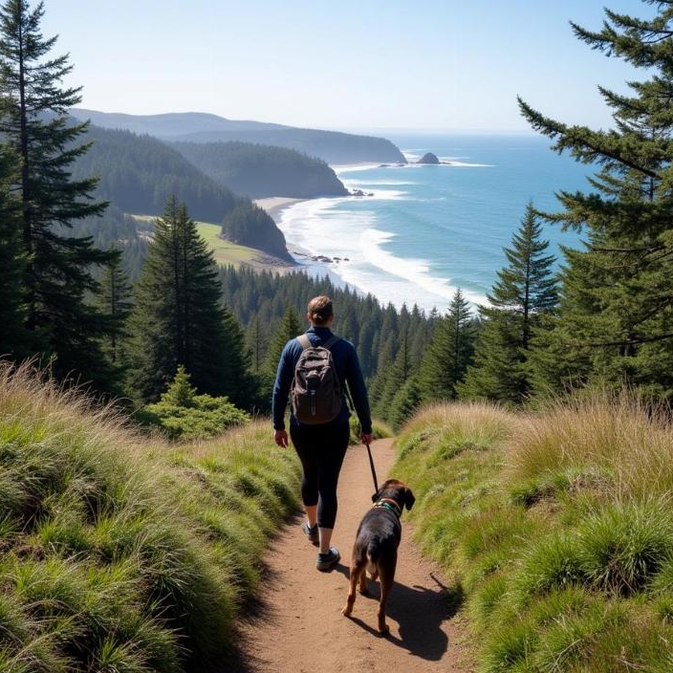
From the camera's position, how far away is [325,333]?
5094mm

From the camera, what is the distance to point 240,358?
129 ft

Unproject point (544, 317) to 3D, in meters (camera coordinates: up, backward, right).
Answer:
(0.87, -25.49, 9.68)

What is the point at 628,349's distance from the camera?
2148 cm

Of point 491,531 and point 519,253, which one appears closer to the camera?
point 491,531

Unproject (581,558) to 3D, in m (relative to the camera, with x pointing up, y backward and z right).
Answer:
(-1.43, -3.56, 1.58)

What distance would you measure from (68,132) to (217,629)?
20173mm

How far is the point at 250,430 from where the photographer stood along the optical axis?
1179 centimetres

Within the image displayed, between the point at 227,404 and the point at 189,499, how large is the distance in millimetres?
12933

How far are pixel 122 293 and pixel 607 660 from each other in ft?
136

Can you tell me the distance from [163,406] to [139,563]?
15.3 metres

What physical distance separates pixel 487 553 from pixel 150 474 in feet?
9.52

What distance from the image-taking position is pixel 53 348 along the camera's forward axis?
728 inches

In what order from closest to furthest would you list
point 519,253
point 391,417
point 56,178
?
point 56,178 < point 519,253 < point 391,417

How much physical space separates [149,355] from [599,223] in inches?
1134

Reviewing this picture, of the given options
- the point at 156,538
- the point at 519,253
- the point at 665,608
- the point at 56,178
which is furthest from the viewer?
the point at 519,253

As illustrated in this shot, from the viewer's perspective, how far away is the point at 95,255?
20.0 m

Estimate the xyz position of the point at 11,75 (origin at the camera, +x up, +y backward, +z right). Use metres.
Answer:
(8.89, -18.74, -11.03)

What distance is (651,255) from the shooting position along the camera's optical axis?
9.92 meters

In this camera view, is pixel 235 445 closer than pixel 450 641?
No

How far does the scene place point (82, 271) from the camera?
20.3m

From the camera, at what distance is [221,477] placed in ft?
21.5

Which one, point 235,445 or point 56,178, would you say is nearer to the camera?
point 235,445
